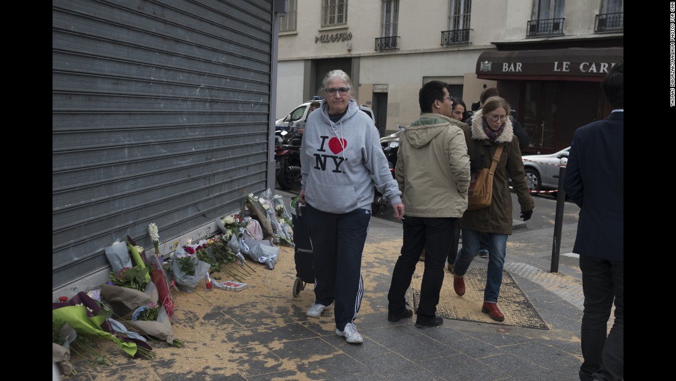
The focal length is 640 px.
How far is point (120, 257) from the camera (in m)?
4.594
